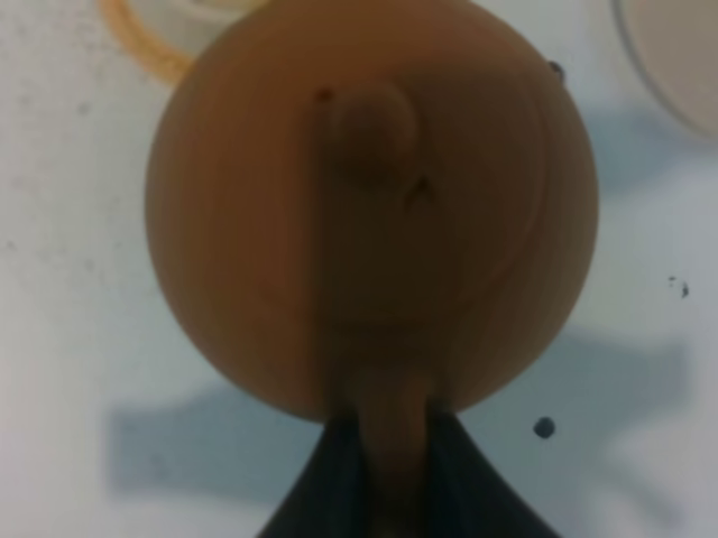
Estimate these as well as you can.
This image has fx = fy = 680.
What's the difference between how far the spot at pixel column 562, row 434 is and how far the spot at pixel column 90, row 201 is from the camera?
[1] 43 millimetres
[2] 24 millimetres
-> 1
Kindly provide the distance between the spot at pixel column 545, row 406 and the spot at pixel column 45, row 350.
[1] 73 millimetres
[2] 154 millimetres
-> 2
How far apart are the spot at pixel column 481, row 418 and the spot at pixel column 90, row 201 in real space, point to point?
[1] 135 millimetres
[2] 279 millimetres
-> 1
I need to know: is the spot at pixel column 545, row 406 over 100 millimetres from the camera?
[1] No
[2] Yes
-> 2
camera distance: the spot at pixel column 45, row 350 less than the spot at pixel column 481, row 418?
[1] No
[2] Yes
-> 2
How far away does the spot at pixel column 674, row 232 sit from the point where this was shot?
[1] 114 millimetres
[2] 244 millimetres
-> 2
